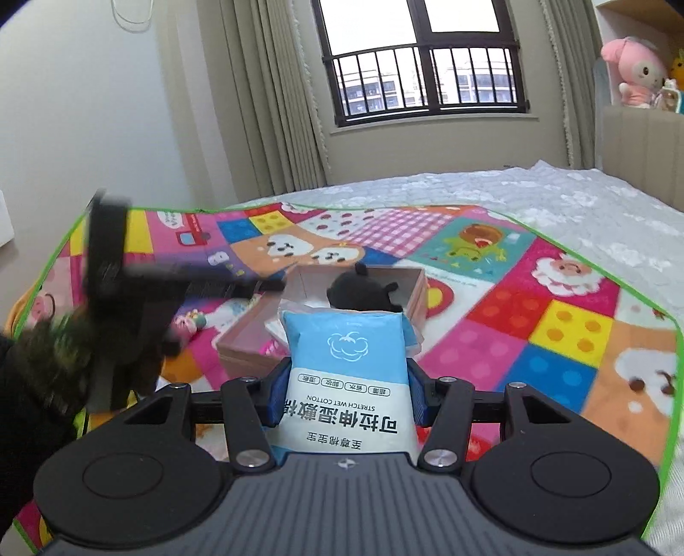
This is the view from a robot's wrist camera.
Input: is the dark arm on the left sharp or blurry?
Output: It's blurry, while most of the rest of the scene looks fairly sharp.
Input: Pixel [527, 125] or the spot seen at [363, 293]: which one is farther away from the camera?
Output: pixel [527, 125]
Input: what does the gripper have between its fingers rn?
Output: A blue and white packet with Chinese text printed on it, upside down in this view.
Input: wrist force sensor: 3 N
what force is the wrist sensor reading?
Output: 3 N
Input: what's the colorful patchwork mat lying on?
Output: the white bed cover
